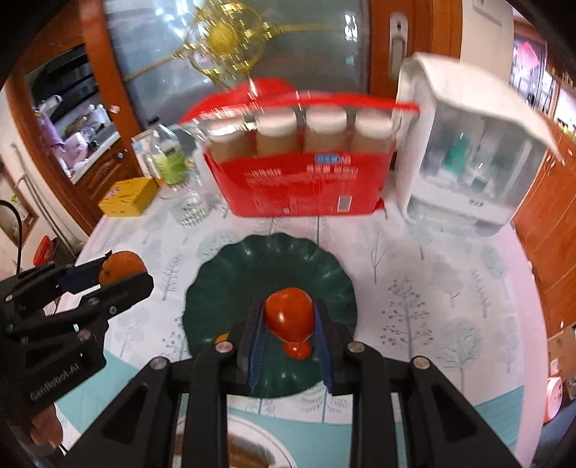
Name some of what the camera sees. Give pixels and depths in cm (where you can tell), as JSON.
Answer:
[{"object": "green plate", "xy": [270, 266], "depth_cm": 33.4}, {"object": "red tomato", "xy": [288, 315], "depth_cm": 10.4}, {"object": "small orange fruit", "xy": [221, 338]}]

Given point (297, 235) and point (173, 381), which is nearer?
point (173, 381)

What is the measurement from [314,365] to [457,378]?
0.220m

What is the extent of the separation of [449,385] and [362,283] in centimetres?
27.0

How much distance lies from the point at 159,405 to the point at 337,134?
30.3 cm

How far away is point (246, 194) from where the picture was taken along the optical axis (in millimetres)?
347

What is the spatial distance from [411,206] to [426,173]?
0.079 m

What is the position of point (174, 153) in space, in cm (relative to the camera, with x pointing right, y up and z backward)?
(-26.3, 21.7, -42.2)

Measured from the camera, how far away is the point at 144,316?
305 millimetres

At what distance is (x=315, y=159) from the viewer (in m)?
0.282

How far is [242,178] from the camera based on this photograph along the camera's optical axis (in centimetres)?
31.1

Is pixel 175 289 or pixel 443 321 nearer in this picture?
pixel 443 321

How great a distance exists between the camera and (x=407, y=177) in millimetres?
313

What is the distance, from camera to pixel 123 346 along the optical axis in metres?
0.272

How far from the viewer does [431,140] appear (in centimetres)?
24.9

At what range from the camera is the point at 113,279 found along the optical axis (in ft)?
0.354

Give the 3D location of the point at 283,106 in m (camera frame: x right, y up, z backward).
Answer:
(-0.007, 0.181, -0.240)

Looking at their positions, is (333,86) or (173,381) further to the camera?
(333,86)
